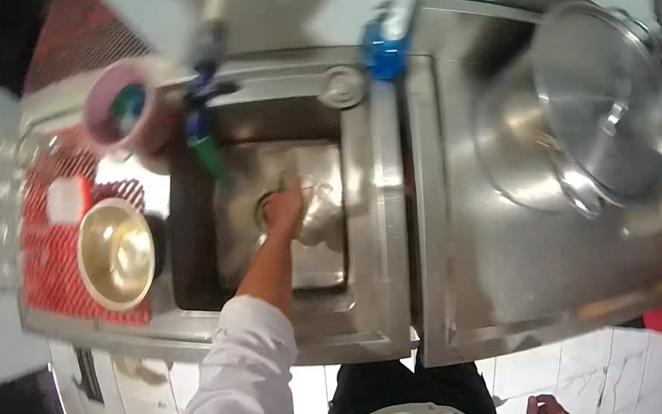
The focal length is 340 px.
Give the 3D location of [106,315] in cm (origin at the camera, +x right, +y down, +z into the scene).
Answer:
(-48.9, 23.2, 58.1)

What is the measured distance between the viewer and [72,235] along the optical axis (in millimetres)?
599

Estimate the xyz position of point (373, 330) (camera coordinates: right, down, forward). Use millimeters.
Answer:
(72, 218, 562)

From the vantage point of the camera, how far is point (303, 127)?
120.2 cm

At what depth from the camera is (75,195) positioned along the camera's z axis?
20.38 inches

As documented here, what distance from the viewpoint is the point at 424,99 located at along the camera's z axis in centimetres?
56.3

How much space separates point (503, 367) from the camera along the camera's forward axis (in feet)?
4.320

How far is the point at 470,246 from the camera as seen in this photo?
0.548 metres

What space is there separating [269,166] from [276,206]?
46.7 centimetres

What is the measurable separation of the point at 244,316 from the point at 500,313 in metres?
0.453

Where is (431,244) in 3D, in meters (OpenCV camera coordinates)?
(0.169, 0.063, 0.547)

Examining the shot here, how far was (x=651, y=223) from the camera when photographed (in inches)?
20.18

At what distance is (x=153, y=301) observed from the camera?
0.578 metres

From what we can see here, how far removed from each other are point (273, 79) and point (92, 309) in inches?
24.60

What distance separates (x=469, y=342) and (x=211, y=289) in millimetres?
627

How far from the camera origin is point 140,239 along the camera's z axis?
576 mm
